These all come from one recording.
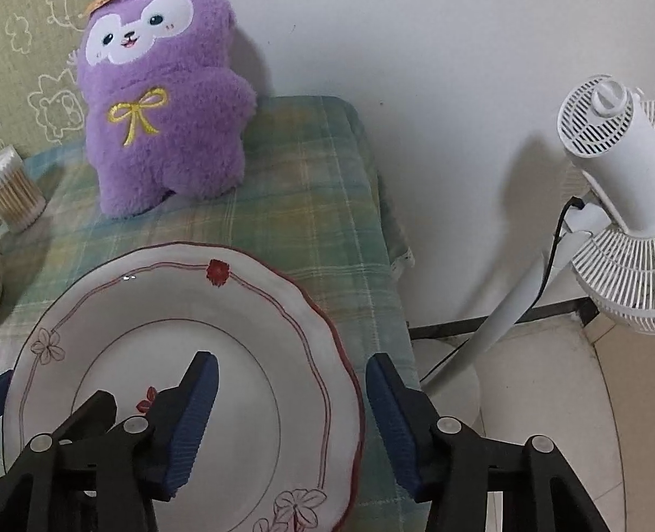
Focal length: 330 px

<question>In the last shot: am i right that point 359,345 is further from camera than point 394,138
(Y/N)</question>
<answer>N.</answer>
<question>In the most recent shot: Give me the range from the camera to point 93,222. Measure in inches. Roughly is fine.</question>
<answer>9 inches.</answer>
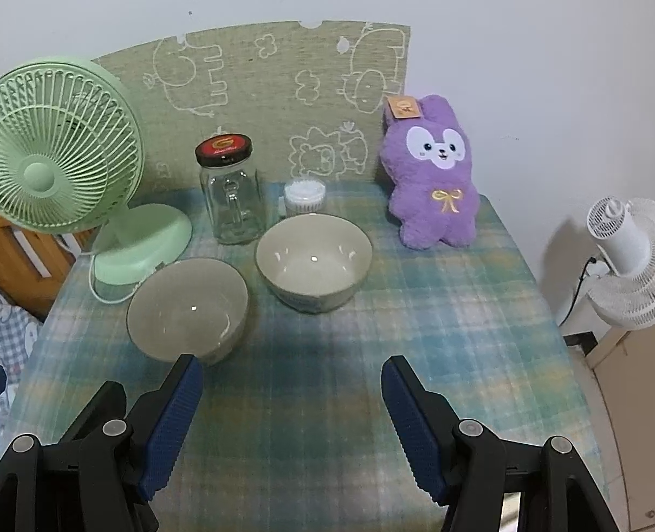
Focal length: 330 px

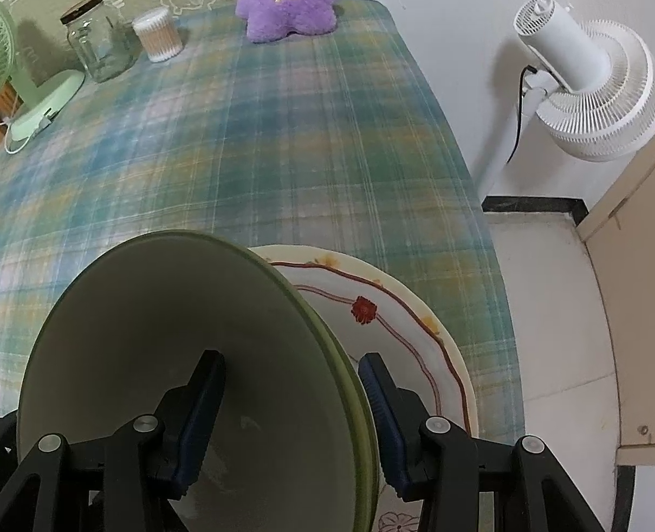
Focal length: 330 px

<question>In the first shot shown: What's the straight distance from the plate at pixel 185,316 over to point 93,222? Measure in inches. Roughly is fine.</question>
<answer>6 inches.</answer>
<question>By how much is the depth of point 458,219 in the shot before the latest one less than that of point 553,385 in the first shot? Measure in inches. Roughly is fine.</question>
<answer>14 inches.</answer>
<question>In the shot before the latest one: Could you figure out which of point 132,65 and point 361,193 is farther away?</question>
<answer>Point 361,193.</answer>
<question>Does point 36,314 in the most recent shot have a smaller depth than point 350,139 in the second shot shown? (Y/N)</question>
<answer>Y.</answer>
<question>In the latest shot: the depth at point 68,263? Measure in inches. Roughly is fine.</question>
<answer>9 inches.</answer>
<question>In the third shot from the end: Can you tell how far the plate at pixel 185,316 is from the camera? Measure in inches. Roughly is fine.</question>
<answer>6 inches.</answer>
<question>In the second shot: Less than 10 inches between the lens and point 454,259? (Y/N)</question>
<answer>N.</answer>
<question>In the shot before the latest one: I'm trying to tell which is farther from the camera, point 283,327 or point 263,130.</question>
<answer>Point 263,130.</answer>
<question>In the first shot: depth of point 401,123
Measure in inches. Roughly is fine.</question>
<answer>14 inches.</answer>
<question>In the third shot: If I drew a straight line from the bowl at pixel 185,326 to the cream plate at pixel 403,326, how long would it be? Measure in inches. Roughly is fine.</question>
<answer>4 inches.</answer>
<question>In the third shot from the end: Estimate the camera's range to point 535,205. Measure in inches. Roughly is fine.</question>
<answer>19 inches.</answer>
